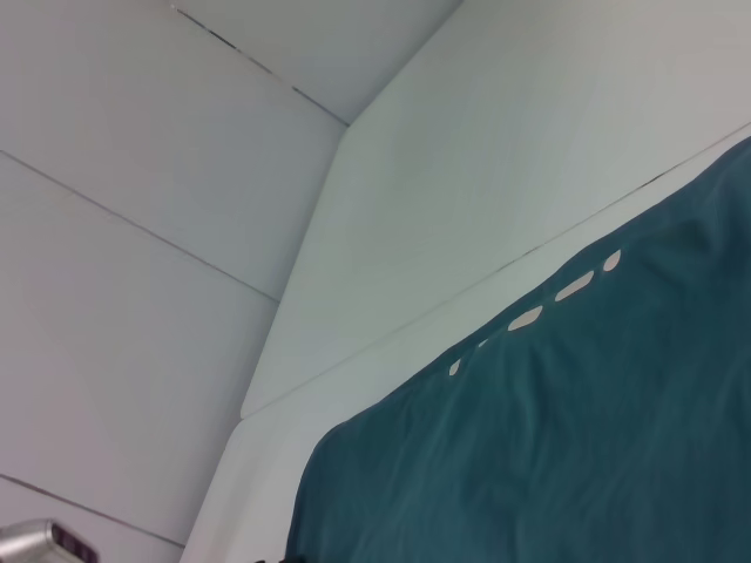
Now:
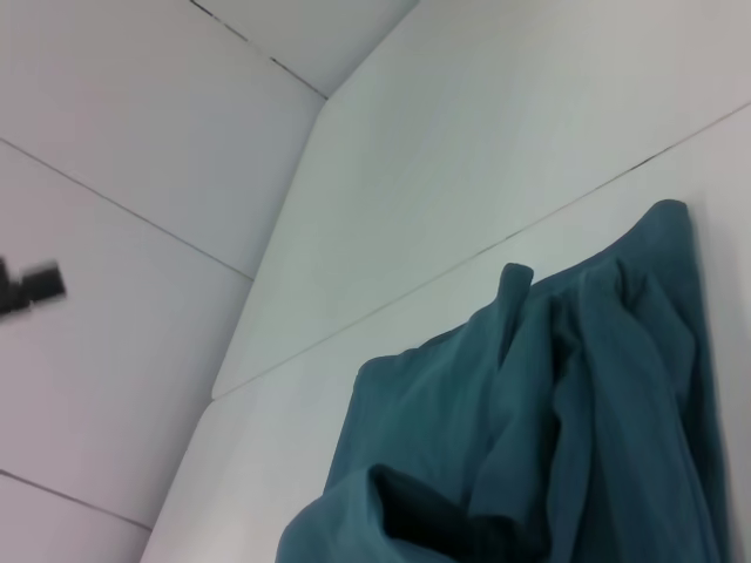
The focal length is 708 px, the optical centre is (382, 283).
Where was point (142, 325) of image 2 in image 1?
[174, 348]
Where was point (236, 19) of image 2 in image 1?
[258, 52]
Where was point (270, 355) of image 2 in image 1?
[298, 375]
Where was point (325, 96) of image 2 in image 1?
[346, 123]
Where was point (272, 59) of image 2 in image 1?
[294, 89]
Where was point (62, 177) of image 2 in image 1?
[97, 208]
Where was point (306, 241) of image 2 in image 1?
[331, 263]
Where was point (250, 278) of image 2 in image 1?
[276, 301]
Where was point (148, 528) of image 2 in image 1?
[181, 545]
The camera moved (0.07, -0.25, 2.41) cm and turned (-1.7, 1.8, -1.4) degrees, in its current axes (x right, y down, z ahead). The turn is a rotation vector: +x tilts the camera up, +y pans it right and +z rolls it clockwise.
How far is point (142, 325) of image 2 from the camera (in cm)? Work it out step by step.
In image 1: (174, 348)
Lens distortion: small
Corrected for the turn = (174, 348) rotated by (1.7, -1.8, 1.4) degrees = (149, 322)
Shift in x = 149 − 142 = 7 px, too small to triangulate
Depth ≈ 96.3 cm
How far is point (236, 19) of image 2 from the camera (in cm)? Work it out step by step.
In image 1: (258, 52)
Lens distortion: small
Corrected for the turn = (258, 52) rotated by (1.7, -1.8, 1.4) degrees = (240, 24)
Shift in y = 24 − 19 = 5 px, too small to triangulate
Depth ≈ 113.3 cm
